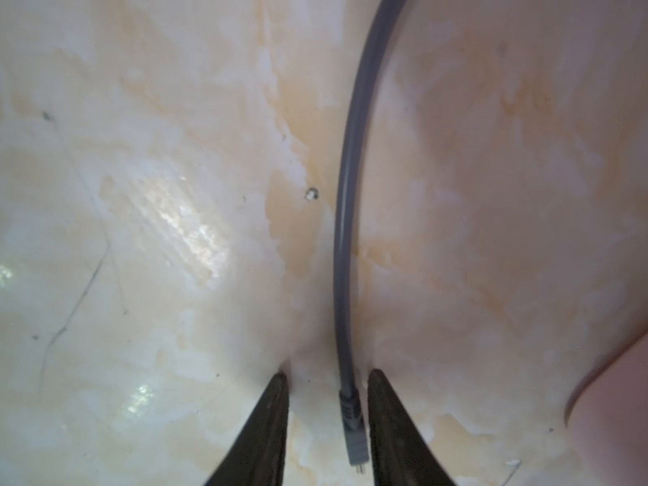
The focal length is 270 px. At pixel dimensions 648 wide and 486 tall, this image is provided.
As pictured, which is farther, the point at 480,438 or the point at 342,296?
the point at 480,438

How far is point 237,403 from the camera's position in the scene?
3.85 inches

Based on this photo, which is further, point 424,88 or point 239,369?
point 239,369

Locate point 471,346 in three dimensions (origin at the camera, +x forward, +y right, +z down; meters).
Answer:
(0.097, 0.053, 0.034)

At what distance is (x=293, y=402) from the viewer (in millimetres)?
100

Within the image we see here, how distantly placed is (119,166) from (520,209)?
11.3 centimetres

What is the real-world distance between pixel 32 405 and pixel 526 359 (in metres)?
0.171

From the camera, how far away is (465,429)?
0.111 meters

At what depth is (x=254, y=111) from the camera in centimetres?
6.8

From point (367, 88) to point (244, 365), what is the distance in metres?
0.087

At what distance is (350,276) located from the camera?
0.278ft

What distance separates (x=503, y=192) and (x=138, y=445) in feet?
0.480

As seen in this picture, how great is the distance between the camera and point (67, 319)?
0.083m

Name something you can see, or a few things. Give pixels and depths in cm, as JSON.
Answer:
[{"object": "plug", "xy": [355, 442], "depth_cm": 10.4}]

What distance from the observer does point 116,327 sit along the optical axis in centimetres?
8.5

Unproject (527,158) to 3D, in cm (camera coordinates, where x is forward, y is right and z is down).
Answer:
(7.6, 5.8, -2.3)

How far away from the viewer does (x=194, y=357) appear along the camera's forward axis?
9.0 cm

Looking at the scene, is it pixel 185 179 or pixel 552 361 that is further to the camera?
pixel 552 361
